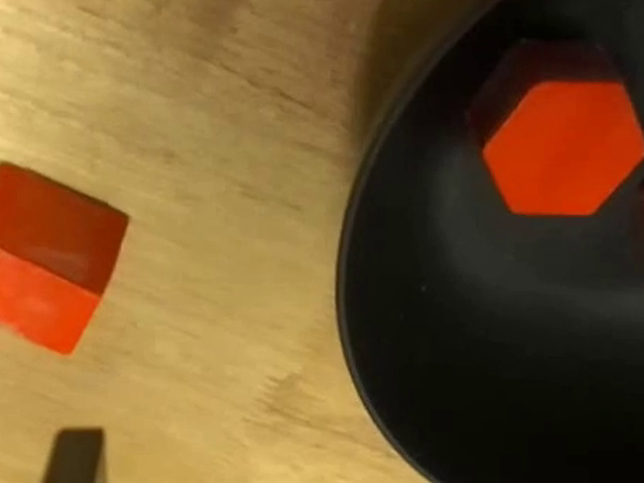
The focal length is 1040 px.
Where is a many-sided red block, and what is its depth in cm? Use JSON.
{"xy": [552, 116], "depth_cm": 24.8}
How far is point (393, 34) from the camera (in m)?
0.267
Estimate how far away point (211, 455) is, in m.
0.355
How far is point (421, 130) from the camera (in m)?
0.266
